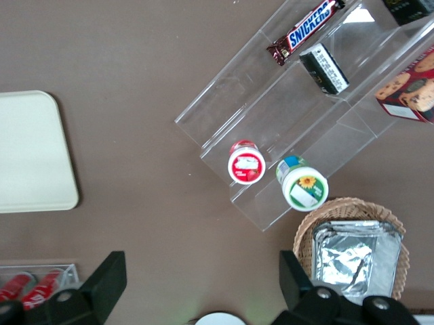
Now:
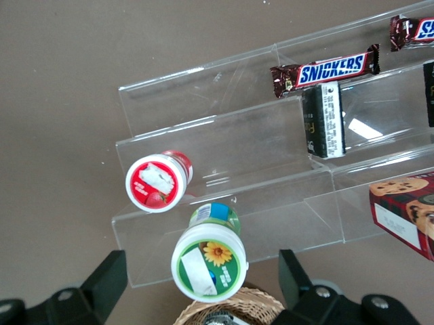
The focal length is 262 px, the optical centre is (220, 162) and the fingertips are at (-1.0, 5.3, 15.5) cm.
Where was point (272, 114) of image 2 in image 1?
[285, 80]
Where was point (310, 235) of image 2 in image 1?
[353, 145]
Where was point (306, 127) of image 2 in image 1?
[314, 79]
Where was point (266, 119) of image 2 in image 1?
[284, 87]
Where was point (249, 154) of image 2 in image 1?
[286, 115]
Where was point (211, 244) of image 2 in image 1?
[301, 178]
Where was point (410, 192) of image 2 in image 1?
[400, 88]
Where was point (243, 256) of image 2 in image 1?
[321, 175]
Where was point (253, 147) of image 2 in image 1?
[286, 110]
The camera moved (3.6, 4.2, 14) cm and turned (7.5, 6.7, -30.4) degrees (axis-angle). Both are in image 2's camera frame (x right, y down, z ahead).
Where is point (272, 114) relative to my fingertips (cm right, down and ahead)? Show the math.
In image 1: (285, 80)
Lens distortion: small
Corrected for the turn = (285, 80) rotated by (-7.5, -6.7, 30.4) degrees = (275, 150)
Parallax in y = 150 - 114 = 36 px
Pixels from centre = 150 - 162 = -12 px
Depth = (focal length * move down - pixels from centre * move ahead) / parallax = (262 * 4.2 - (-12) * 14) / 36 = (1100.4 - (-168)) / 36 = 1268.4 / 36 = 35.2 cm
Right of the camera = (x - centre x) * depth / focal length = (272 - 220) * 35.2 / 262 = 7.0 cm
Down from the camera = (y - centre y) * depth / focal length = (114 - 162) * 35.2 / 262 = -6.4 cm
From the fingertips = (right, down, depth) - fingertips = (7.0, -6.4, 35.2) - (-1.0, 5.3, 15.5) = (8.0, -11.7, 19.7) cm
Between the fingers? no
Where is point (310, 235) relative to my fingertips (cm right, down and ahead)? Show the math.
In image 1: (353, 145)
Lens distortion: small
Corrected for the turn = (353, 145) rotated by (-7.5, -6.7, 30.4) degrees = (302, 237)
Parallax in x = 302 - 310 = -8 px, too small to triangulate
Depth ≈ 27.1 cm
Right of the camera = (x - centre x) * depth / focal length = (310 - 220) * 27.1 / 262 = 9.3 cm
Down from the camera = (y - centre y) * depth / focal length = (235 - 162) * 27.1 / 262 = 7.6 cm
From the fingertips = (right, down, depth) - fingertips = (9.3, 7.6, 27.1) - (-1.0, 5.3, 15.5) = (10.3, 2.3, 11.6) cm
Between the fingers? no
